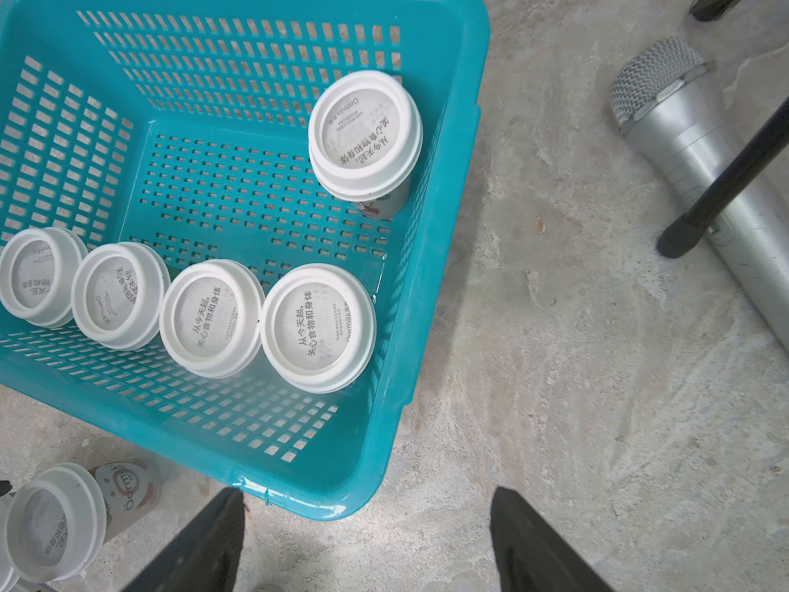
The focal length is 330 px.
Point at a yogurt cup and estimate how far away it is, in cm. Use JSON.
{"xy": [366, 130], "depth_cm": 21.3}
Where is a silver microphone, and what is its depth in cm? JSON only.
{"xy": [668, 109], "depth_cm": 20.1}
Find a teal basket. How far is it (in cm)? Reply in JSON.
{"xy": [136, 118], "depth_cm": 32.9}
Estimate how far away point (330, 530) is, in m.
0.264
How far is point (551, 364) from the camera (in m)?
0.239
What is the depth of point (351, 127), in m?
0.214
